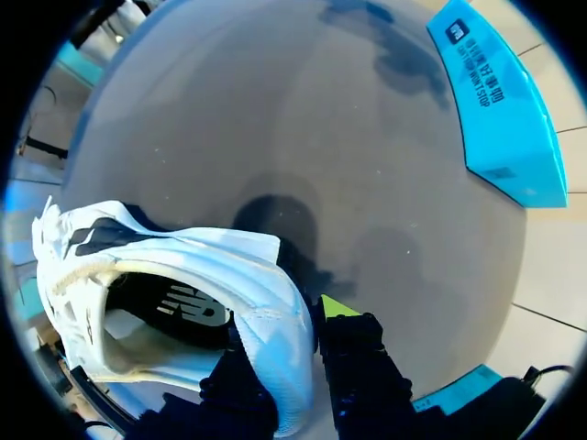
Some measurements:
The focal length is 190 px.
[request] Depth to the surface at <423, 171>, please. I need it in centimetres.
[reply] 17.5 centimetres
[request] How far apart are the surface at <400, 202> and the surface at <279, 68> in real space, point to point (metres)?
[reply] 0.187 metres
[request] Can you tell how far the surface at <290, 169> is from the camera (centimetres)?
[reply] 15.8 centimetres
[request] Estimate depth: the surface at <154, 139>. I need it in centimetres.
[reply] 13.8 centimetres
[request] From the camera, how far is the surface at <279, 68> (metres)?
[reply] 0.151 metres
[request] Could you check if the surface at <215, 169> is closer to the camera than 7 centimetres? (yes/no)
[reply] no
